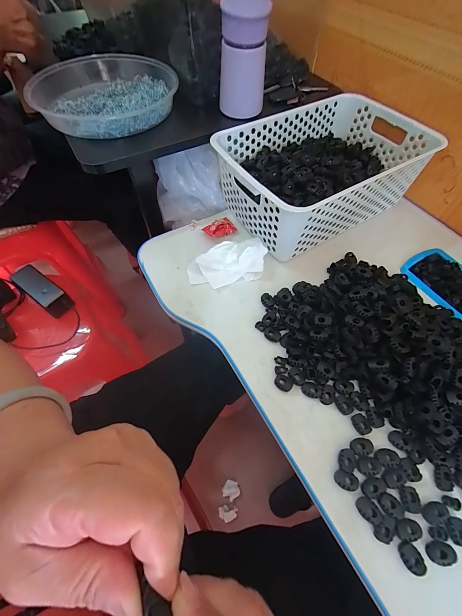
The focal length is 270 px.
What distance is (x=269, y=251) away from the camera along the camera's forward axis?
42.0 cm

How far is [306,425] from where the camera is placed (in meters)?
0.303

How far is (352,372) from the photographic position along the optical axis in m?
0.319

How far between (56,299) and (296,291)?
1.568ft

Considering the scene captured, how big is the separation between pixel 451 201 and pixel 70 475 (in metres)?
0.624

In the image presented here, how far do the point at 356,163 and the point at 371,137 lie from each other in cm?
8.0

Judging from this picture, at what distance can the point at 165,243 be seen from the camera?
450 mm

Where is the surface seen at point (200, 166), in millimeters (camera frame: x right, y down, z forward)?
(-54, -249, 479)

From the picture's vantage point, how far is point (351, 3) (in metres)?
0.468

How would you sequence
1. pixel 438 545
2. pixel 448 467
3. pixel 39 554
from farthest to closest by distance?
pixel 448 467
pixel 438 545
pixel 39 554

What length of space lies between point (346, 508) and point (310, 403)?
0.101m

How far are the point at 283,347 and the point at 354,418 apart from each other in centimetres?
11.1

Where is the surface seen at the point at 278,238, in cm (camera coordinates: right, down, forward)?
(6.7, -9.9, 38.9)

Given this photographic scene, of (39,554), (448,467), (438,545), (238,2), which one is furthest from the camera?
(238,2)

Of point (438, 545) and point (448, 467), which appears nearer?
point (438, 545)

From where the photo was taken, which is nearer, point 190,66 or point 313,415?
point 313,415

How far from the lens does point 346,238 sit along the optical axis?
460mm

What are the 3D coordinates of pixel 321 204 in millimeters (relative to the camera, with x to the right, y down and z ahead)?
(111, -127, 334)

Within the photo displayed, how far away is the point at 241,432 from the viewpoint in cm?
86.2

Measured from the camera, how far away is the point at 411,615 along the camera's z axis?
233 mm

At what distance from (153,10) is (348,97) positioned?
421 mm

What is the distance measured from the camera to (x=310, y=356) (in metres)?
0.333

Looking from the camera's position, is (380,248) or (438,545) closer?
(438,545)
